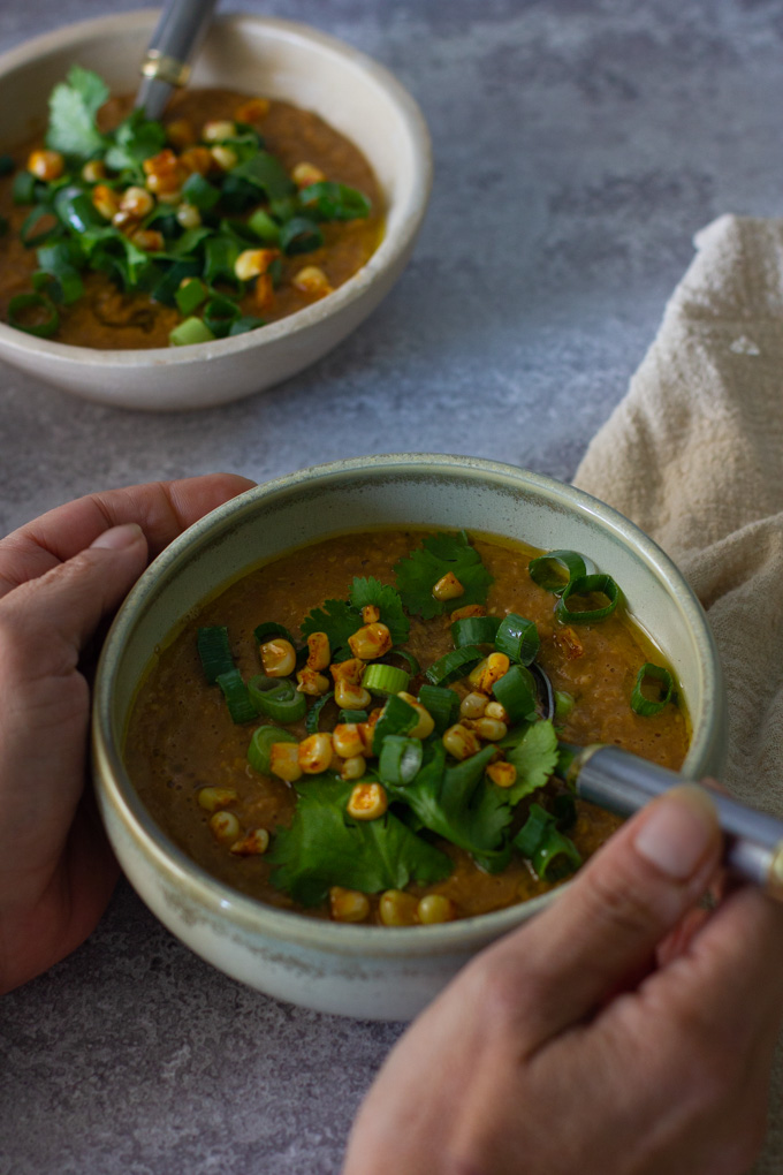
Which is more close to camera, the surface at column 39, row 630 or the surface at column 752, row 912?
surface at column 752, row 912

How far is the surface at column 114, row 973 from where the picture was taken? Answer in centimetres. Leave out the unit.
44.1

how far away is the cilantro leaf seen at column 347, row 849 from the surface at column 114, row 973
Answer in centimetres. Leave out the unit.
8.6

